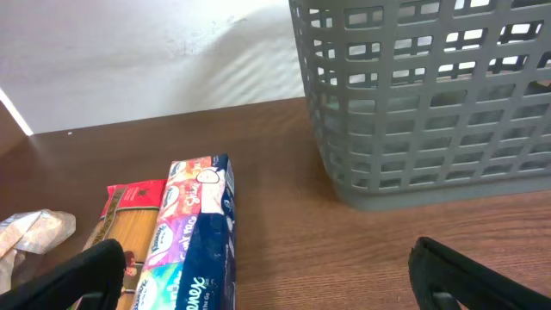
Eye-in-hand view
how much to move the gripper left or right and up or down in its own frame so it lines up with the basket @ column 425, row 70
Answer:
right: 4.3 in, up: 1.5 in
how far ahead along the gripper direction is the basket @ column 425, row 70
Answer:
approx. 5.5 in
